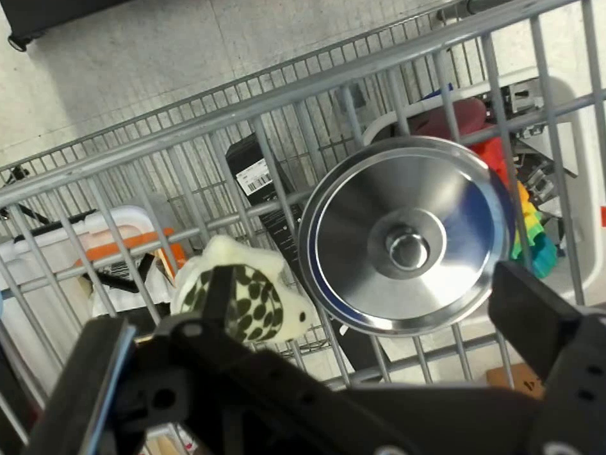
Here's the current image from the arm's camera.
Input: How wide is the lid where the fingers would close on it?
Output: That'd be about 9.0cm.
